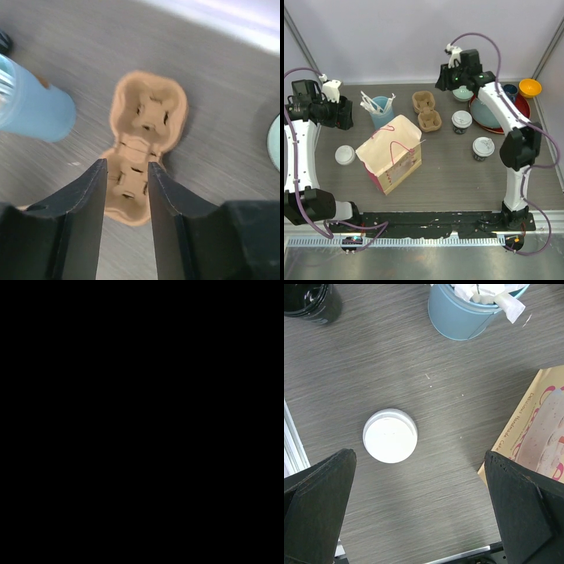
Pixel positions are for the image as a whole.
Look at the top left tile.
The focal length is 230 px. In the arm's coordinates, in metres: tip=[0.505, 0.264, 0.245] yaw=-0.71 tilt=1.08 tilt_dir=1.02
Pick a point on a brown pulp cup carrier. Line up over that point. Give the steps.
Brown pulp cup carrier: pixel (145, 137)
Going straight down, the gripper lands at: (169, 176)
Gap right in the picture ≈ -0.027 m
Gap up in the picture ≈ 0.055 m
Picture right, in the arm's axes = (cos(yaw), sin(yaw)) = (cos(-0.71), sin(-0.71)) = (0.758, -0.652)
Picture up, in the arm's axes = (-sin(yaw), cos(yaw)) = (0.652, 0.758)
Move = gap right × picture right + gap up × picture up = -0.027 × (0.758, -0.652) + 0.055 × (0.652, 0.758) = (0.015, 0.059) m
New position = tip + move = (0.505, 0.264) + (0.015, 0.059) = (0.520, 0.323) m
Length of the move = √(0.015² + 0.059²) = 0.061 m
Lined up before the move (within 0.02 m)? 0.061 ≥ 0.02, so no
